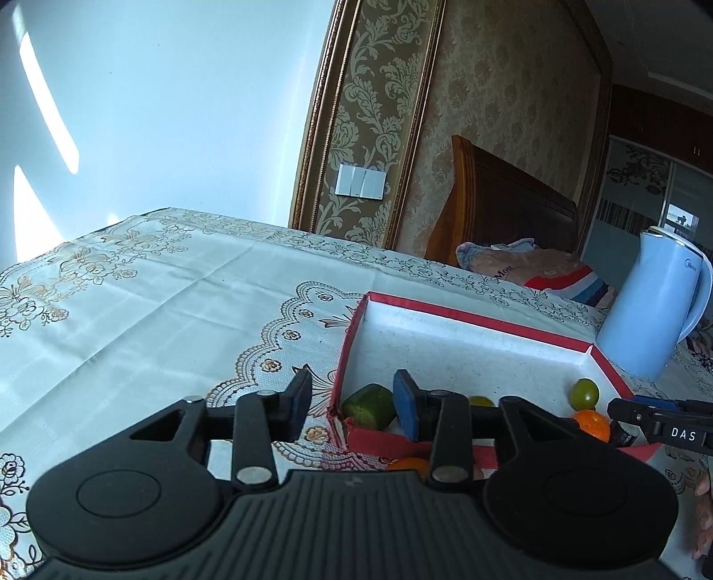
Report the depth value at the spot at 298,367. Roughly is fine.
around 28 centimetres
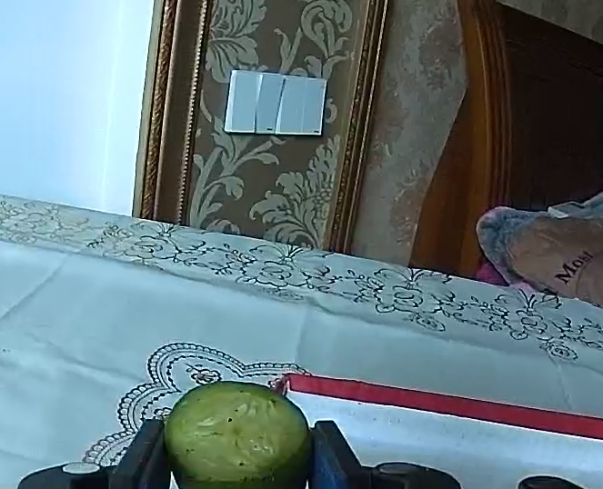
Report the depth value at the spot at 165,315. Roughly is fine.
around 49 centimetres
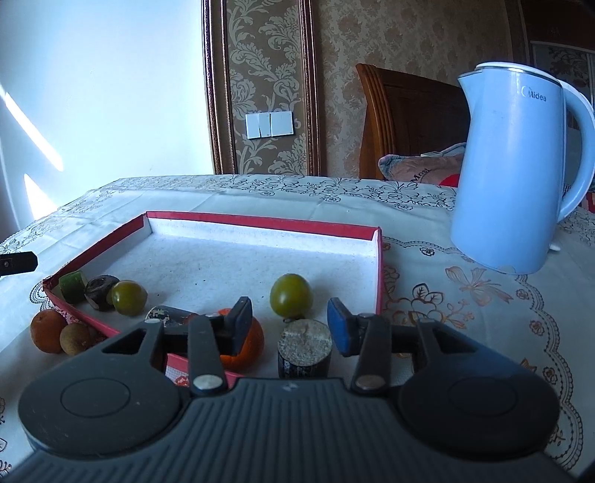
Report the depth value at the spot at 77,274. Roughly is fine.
around 23 centimetres
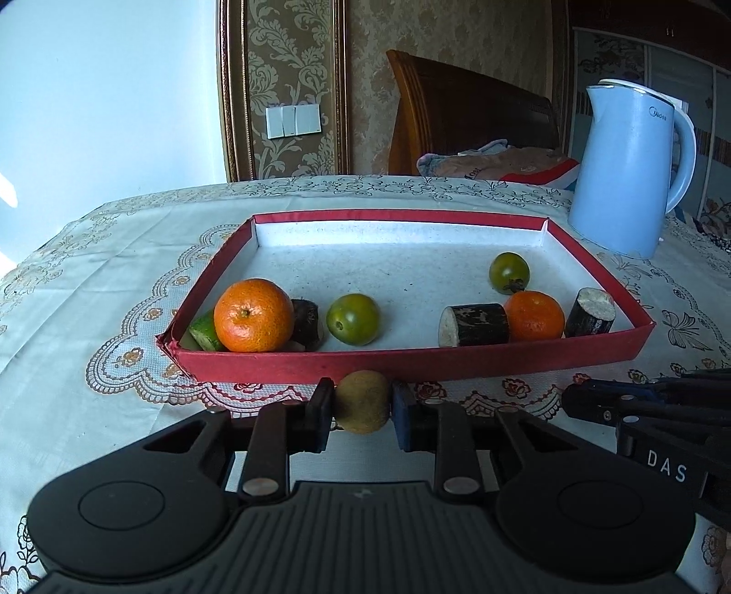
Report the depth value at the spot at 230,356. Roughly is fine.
around 16 centimetres
